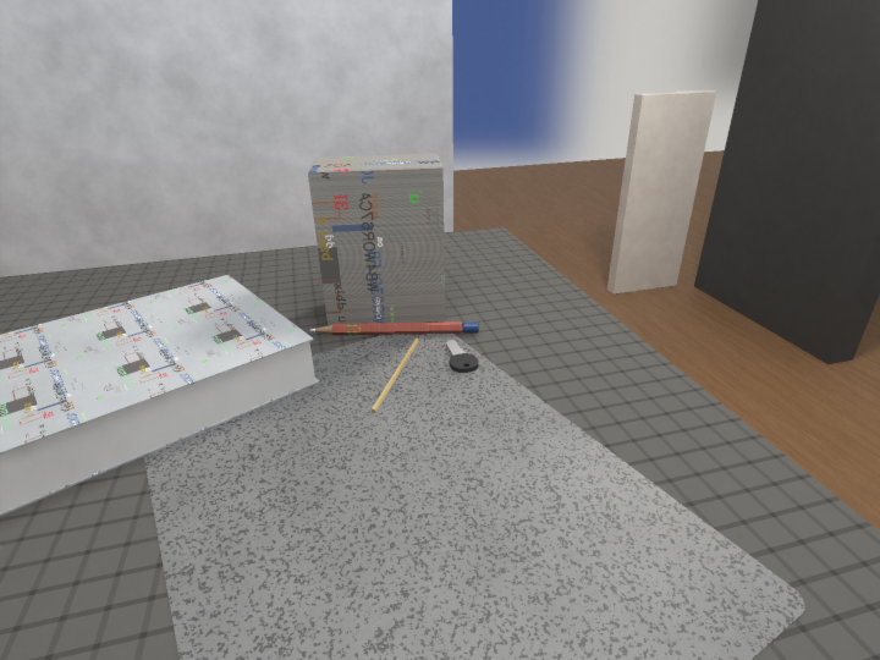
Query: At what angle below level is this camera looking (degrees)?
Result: 28 deg
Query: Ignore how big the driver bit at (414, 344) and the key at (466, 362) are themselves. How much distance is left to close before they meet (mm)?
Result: 19 mm
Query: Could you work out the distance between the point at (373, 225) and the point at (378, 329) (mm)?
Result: 73 mm
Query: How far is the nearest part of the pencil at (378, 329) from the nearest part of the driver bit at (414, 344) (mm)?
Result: 9 mm
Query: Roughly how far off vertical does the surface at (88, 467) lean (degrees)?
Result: 1 deg
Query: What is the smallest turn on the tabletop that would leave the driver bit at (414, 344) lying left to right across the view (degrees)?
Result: 75 deg
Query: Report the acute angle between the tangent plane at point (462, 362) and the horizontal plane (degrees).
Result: 2 deg
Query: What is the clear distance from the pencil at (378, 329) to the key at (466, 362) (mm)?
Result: 12 mm
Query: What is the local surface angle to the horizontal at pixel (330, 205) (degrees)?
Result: 90 deg
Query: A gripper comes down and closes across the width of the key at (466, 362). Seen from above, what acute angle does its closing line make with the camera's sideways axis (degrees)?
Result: 15 deg
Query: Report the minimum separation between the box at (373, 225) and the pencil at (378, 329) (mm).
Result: 6 mm
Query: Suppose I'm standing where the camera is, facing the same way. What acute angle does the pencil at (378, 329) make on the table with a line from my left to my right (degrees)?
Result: 0 deg
